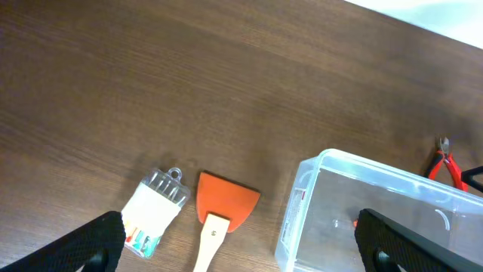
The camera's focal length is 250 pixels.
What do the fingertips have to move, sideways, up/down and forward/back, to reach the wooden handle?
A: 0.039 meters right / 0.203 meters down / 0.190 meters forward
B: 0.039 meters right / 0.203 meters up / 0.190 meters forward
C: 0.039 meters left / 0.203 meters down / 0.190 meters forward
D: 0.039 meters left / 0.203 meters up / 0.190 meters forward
C
